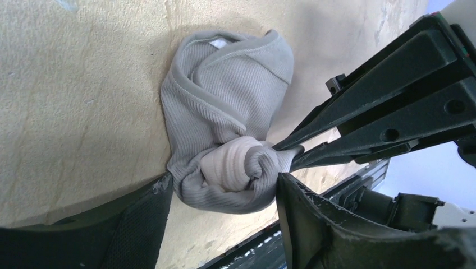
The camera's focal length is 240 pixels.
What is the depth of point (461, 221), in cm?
36.4
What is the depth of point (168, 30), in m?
0.125
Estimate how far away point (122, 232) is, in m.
0.082
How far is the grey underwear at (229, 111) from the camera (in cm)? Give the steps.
Real size: about 11.0 cm
Endpoints: (222, 31), (240, 214)
Apparent size = sqrt((240 - 222)^2 + (214 - 31)^2) = 184 px
Distance = focal length * real size / apparent size = 240 * 11.0 / 184 = 14.3 cm
